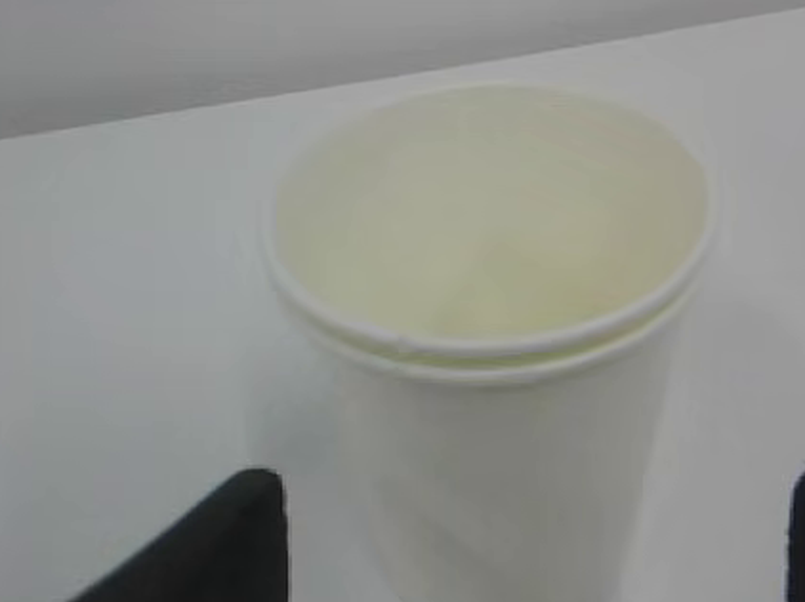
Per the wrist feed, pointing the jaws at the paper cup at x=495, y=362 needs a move up.
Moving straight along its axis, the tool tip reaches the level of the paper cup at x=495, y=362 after 0.005 meters.
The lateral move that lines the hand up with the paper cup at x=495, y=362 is 0.006 meters to the left.
